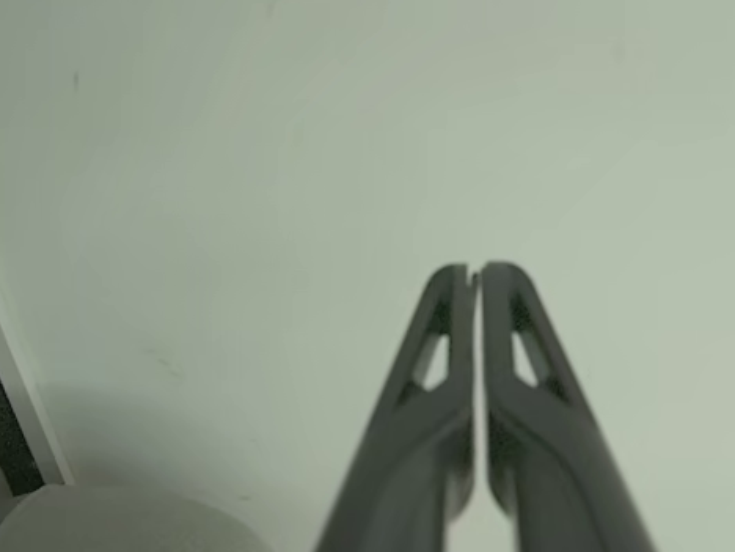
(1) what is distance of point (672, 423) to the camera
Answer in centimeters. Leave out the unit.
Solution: 75.4
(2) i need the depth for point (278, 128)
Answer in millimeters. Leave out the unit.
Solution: 616
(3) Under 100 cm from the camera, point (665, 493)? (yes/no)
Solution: Yes.
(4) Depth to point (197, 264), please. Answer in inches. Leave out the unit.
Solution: 27.7
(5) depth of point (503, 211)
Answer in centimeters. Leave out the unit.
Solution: 63.5
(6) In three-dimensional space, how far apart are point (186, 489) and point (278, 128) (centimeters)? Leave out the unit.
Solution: 46.1
